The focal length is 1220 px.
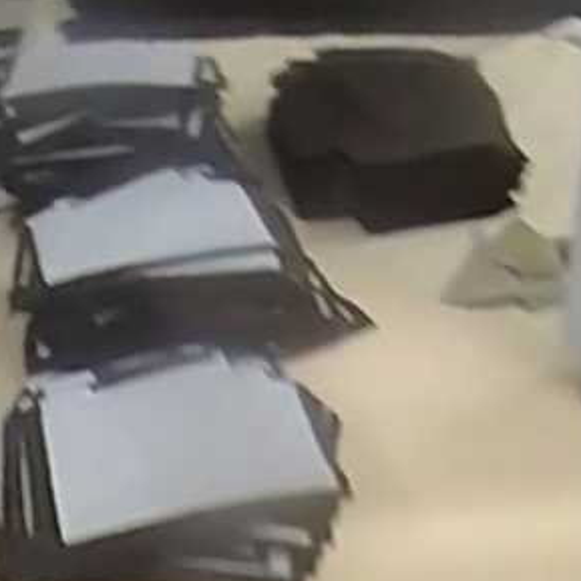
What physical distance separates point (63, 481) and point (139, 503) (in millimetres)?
47

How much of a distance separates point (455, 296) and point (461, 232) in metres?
0.073

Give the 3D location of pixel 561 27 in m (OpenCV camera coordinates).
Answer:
(0.299, -0.290, 1.329)

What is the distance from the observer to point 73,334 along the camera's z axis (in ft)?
2.673

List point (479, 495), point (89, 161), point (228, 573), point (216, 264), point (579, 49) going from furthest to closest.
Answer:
point (579, 49) > point (89, 161) > point (216, 264) > point (479, 495) > point (228, 573)

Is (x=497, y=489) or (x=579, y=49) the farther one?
(x=579, y=49)

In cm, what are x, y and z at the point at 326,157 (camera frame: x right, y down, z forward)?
(3.0, -10.9, 99.5)

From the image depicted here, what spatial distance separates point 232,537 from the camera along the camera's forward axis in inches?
26.97

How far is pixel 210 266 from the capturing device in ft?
2.742

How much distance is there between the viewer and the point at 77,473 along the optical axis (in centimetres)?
71.0

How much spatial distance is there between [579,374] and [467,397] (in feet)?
0.253

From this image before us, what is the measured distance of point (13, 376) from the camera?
2.691ft

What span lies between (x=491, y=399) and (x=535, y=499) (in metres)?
0.093

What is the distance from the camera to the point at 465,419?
0.807 m

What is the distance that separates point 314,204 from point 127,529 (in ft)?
1.338

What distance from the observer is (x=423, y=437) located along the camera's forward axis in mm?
804

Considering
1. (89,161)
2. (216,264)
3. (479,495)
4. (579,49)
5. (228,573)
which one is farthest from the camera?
(579,49)

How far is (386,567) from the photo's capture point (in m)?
0.709

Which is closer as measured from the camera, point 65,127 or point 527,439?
point 527,439

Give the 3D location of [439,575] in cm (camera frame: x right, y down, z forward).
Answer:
(8.7, 16.6, 70.9)

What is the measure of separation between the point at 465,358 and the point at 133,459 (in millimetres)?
264

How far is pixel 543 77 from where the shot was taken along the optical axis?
134.4 centimetres

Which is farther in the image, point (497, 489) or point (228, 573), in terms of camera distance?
point (497, 489)
